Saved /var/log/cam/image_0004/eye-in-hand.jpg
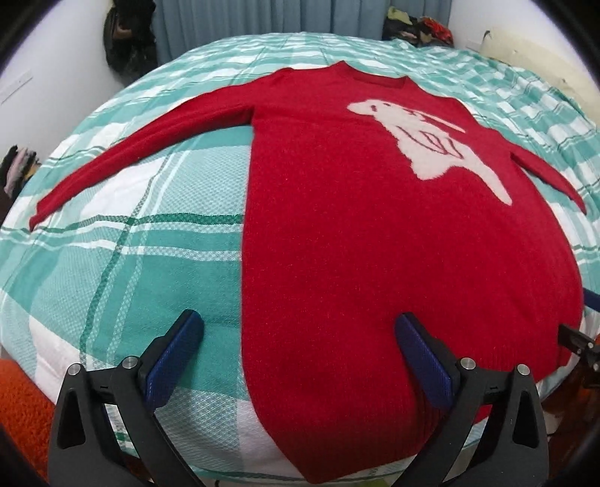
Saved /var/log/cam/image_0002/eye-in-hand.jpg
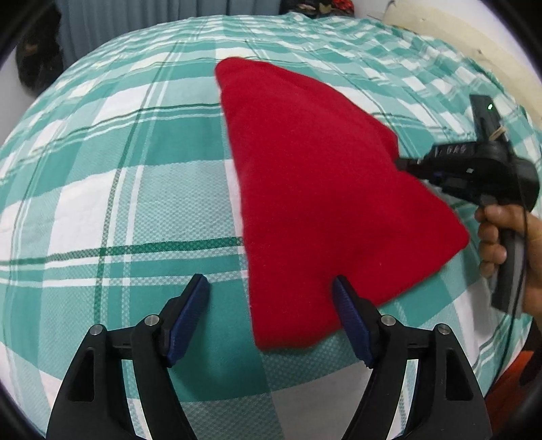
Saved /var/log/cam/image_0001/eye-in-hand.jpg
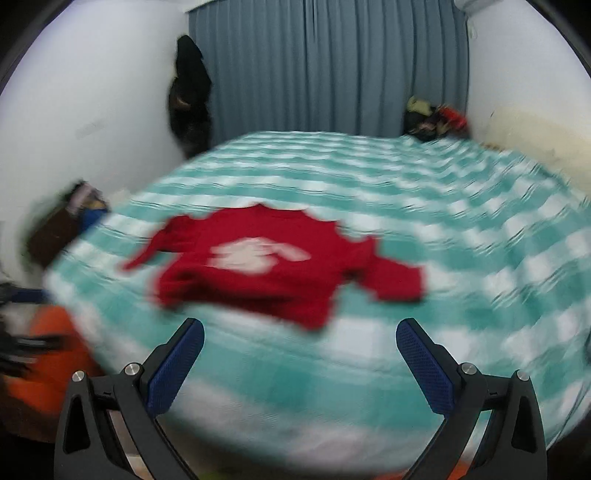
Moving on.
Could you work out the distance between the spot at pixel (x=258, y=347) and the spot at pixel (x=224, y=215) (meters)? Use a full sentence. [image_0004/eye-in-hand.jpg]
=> Between the spot at pixel (x=258, y=347) and the spot at pixel (x=224, y=215), the distance is 0.076 m.
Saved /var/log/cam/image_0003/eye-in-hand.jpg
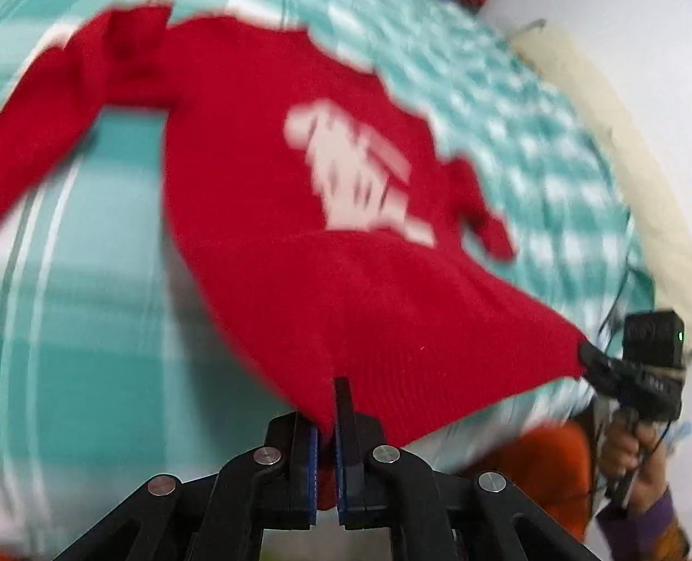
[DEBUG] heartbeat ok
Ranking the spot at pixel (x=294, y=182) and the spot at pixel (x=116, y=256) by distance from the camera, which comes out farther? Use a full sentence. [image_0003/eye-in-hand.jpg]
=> Seen from the camera, of the spot at pixel (x=294, y=182) and the spot at pixel (x=116, y=256) the further one is the spot at pixel (x=294, y=182).
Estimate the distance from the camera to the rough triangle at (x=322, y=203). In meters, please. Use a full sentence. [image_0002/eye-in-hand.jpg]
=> Relative to the camera, the rough triangle at (x=322, y=203) sits at a depth of 0.127 m.
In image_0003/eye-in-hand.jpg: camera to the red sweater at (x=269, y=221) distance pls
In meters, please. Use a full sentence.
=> From where the picture was taken, the red sweater at (x=269, y=221) is about 0.226 m away.
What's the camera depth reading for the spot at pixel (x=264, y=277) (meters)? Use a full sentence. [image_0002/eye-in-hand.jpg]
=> Looking through the camera, the spot at pixel (x=264, y=277) is about 0.113 m away.
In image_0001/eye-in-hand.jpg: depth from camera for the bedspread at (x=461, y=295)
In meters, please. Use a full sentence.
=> Measured from the camera, the bedspread at (x=461, y=295) is 0.359 m away.
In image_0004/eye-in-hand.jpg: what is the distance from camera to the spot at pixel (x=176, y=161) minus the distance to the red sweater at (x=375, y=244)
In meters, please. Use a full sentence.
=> The spot at pixel (x=176, y=161) is more remote from the camera than the red sweater at (x=375, y=244) by 0.053 m.
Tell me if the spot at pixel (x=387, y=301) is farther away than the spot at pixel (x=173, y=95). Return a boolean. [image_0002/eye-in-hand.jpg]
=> False
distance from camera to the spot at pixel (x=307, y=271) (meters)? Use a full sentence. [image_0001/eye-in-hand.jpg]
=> Measured from the camera, the spot at pixel (x=307, y=271) is 0.420 m away.
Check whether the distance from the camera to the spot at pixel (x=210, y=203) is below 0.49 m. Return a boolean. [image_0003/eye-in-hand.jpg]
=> True
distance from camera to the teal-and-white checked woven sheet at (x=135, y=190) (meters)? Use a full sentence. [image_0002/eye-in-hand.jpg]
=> Seen from the camera, the teal-and-white checked woven sheet at (x=135, y=190) lies at a depth of 0.136 m.
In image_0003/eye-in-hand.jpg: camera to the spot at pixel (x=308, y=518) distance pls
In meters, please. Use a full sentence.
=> The distance from the camera to the spot at pixel (x=308, y=518) is 0.059 m.
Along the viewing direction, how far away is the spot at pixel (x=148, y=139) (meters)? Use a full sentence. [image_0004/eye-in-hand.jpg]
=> The range from the camera to the spot at pixel (x=148, y=139) is 0.183 m.
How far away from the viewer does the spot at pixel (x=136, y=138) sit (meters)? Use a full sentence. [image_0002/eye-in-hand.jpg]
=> In camera coordinates, the spot at pixel (x=136, y=138) has a depth of 0.164 m.
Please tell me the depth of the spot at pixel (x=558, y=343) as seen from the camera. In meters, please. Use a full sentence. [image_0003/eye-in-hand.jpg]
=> The spot at pixel (x=558, y=343) appears at a camera distance of 0.244 m.
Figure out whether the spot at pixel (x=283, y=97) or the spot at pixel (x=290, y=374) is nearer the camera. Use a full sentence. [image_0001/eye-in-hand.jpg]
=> Of the spot at pixel (x=290, y=374) and the spot at pixel (x=283, y=97), the shallower in depth is the spot at pixel (x=290, y=374).
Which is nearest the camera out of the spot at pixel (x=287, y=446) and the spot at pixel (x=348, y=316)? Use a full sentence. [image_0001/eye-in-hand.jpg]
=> Measured from the camera, the closer of the spot at pixel (x=287, y=446) and the spot at pixel (x=348, y=316) is the spot at pixel (x=287, y=446).
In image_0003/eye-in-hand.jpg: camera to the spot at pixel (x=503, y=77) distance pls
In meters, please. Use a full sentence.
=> The estimated depth of the spot at pixel (x=503, y=77) from the camera is 0.987 m.
